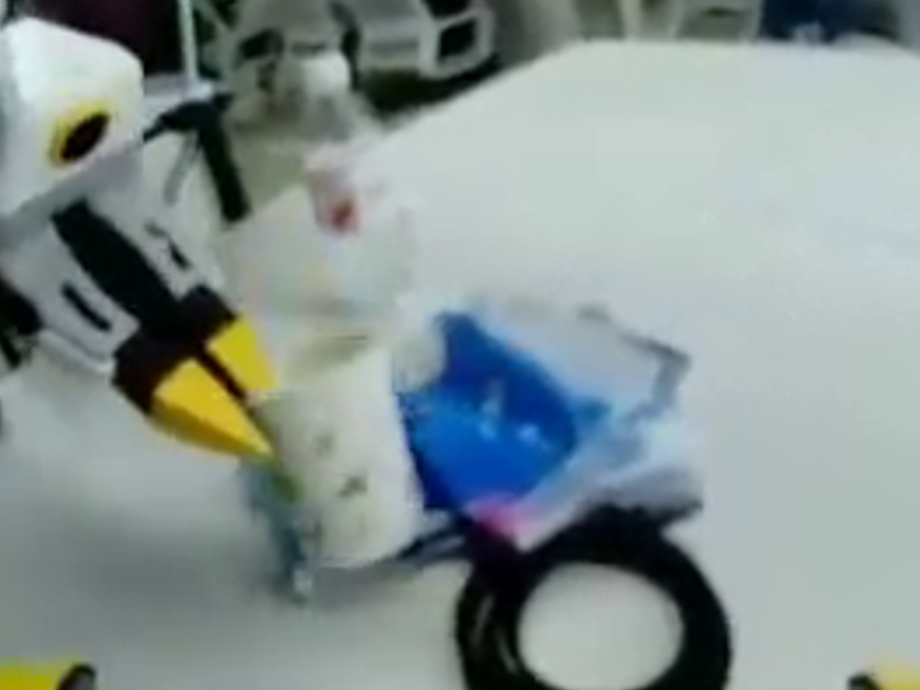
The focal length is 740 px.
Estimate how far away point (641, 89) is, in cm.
86.7
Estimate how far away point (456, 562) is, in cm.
31.5
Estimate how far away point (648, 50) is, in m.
1.052
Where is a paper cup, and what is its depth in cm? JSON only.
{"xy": [334, 429], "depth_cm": 26.8}
